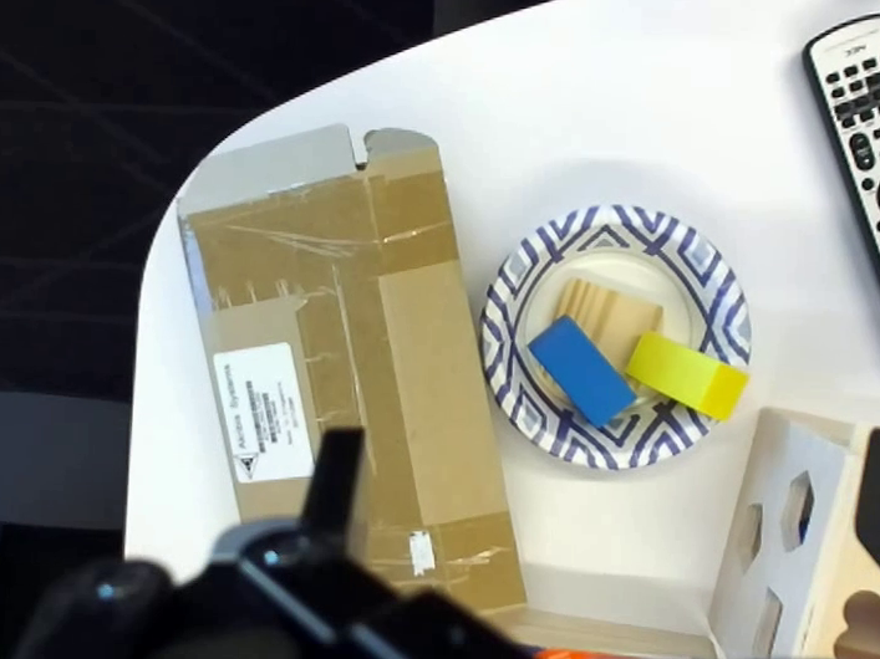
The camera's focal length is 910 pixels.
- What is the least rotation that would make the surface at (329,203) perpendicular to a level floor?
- about 83°
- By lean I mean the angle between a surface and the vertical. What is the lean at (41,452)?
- about 89°
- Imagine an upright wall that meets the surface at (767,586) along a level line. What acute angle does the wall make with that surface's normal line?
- about 90°
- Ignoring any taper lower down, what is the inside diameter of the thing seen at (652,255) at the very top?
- about 13.6cm
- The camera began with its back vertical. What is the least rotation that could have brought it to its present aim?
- about 84°
